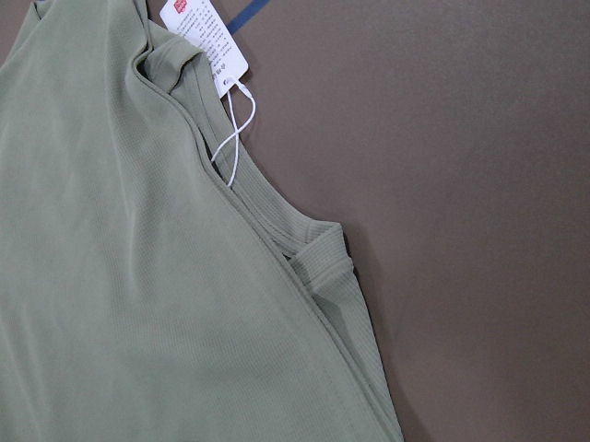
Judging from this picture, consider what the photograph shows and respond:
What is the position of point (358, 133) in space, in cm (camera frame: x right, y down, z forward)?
(3.5, -4.8, 23.9)

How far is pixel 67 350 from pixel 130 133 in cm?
17.6

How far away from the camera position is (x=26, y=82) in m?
0.406

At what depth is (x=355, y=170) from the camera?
23.8 centimetres

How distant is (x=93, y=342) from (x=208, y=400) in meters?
0.113

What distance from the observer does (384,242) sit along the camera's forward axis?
0.225 metres

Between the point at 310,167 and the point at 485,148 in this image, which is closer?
the point at 485,148

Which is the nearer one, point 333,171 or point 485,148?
point 485,148

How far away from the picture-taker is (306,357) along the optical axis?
236mm

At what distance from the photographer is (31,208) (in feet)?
1.224

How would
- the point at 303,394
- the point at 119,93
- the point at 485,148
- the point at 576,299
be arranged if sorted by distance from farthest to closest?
the point at 119,93, the point at 303,394, the point at 485,148, the point at 576,299

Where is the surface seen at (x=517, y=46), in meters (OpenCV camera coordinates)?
(0.107, -0.084, 0.205)

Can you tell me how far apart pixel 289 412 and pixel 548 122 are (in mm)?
198

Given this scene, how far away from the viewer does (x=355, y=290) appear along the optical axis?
0.225 metres

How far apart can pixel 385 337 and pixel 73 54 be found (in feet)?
1.166

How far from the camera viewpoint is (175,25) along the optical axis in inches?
12.60

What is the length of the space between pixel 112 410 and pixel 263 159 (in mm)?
208

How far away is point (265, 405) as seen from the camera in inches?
9.64

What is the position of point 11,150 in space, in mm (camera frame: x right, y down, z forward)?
(-269, -65, 402)

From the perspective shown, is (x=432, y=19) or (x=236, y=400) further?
(x=236, y=400)

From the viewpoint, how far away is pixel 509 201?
19.9 centimetres

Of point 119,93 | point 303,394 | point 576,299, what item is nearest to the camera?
point 576,299

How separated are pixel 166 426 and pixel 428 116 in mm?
249
